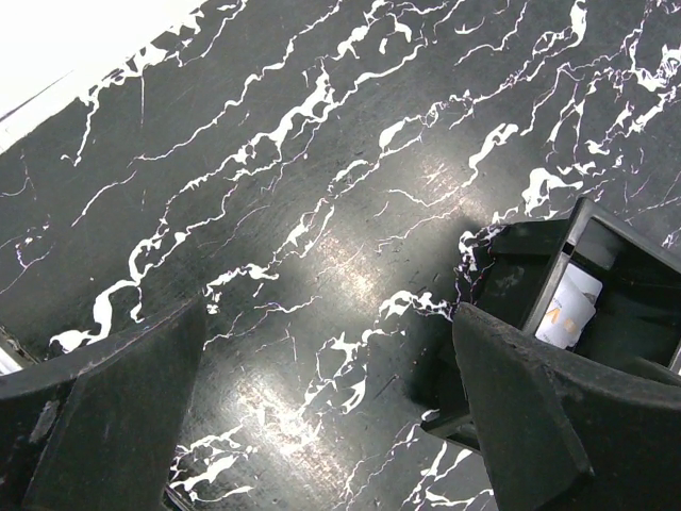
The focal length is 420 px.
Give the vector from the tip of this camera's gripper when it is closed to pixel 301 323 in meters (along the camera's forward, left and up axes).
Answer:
(0.150, 0.021, -0.027)

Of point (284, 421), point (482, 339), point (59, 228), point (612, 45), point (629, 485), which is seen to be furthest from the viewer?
point (612, 45)

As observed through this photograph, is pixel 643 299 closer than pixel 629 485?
No

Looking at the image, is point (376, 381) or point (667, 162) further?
point (667, 162)

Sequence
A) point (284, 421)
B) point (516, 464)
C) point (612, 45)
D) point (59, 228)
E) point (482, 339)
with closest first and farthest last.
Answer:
point (516, 464) < point (482, 339) < point (59, 228) < point (284, 421) < point (612, 45)

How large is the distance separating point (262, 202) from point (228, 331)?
0.093m

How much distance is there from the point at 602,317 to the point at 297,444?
0.261 m

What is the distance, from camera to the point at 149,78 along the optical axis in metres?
0.276

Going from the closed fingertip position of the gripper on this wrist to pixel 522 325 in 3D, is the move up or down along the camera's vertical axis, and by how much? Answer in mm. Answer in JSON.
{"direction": "down", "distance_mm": 21}

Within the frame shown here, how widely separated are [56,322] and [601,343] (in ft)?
1.292

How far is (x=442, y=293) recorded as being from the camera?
0.319 metres

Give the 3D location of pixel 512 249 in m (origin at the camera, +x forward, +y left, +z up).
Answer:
(0.302, -0.130, 0.006)

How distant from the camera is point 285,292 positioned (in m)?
0.297

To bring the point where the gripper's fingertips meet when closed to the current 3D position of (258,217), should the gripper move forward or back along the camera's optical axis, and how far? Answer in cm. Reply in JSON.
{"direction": "forward", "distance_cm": 14.2}

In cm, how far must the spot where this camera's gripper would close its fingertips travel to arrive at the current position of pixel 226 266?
15.8

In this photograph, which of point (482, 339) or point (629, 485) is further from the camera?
point (482, 339)

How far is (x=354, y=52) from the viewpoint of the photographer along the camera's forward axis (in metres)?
0.301

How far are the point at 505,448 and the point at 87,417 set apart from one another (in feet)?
0.312

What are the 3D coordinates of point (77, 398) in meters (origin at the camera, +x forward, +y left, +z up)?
(0.076, 0.047, -0.026)

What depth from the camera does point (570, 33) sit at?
33.5 cm

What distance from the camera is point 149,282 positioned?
28.0cm

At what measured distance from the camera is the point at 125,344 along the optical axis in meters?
0.100

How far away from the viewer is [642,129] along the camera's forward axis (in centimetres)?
35.0

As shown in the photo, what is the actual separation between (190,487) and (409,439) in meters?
0.161

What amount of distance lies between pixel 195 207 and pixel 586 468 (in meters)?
0.264

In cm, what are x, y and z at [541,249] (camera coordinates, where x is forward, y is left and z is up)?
(27.2, -13.7, 0.6)

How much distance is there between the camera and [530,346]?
99mm
